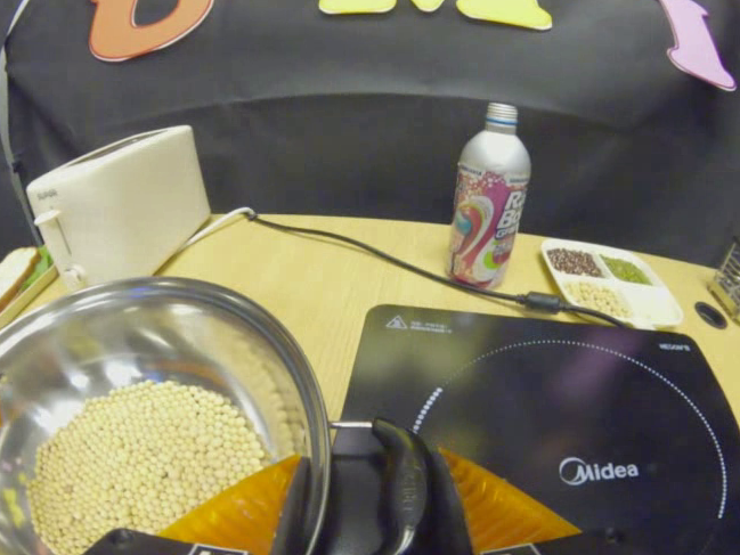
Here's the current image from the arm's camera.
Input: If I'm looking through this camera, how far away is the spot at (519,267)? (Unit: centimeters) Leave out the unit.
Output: 39.0
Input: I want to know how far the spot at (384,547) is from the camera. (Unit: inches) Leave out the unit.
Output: 3.3
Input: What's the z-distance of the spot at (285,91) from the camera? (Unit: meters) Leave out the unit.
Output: 0.501
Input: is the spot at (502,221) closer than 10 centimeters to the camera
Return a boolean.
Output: False
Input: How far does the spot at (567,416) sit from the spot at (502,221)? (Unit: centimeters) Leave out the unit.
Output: 20.2
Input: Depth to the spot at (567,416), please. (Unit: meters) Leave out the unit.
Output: 0.166
